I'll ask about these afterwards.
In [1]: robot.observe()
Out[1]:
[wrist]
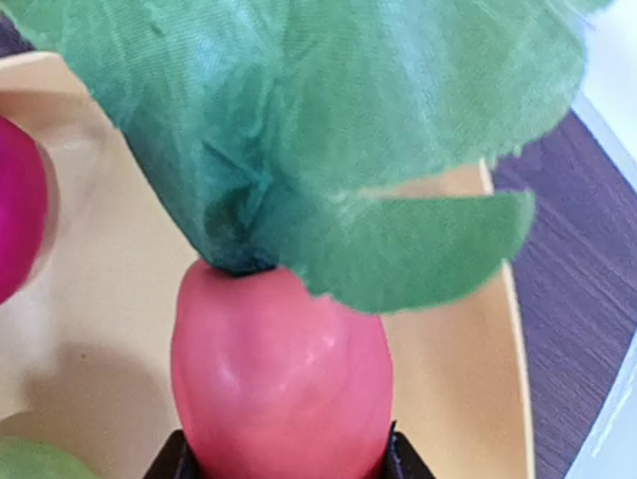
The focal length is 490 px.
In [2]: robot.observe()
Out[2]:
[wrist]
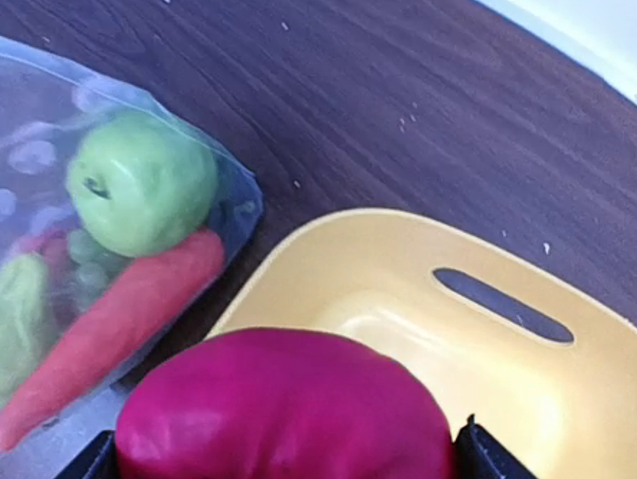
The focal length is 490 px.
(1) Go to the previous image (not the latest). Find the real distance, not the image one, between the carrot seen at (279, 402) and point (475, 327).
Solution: Point (475, 327) lies at a distance from the carrot seen at (279, 402) of about 85 millimetres.
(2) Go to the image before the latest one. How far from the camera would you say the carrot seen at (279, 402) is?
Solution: From the look of it, the carrot seen at (279, 402) is 69 millimetres from the camera.
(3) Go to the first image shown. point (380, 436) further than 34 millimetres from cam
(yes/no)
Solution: yes
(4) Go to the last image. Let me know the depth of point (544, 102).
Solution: Seen from the camera, point (544, 102) lies at a depth of 347 millimetres.
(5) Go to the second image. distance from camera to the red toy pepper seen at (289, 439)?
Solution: Measured from the camera, the red toy pepper seen at (289, 439) is 74 millimetres away.
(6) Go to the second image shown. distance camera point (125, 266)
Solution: Point (125, 266) is at a depth of 247 millimetres.
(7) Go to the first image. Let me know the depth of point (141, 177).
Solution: The camera is separated from point (141, 177) by 199 millimetres.
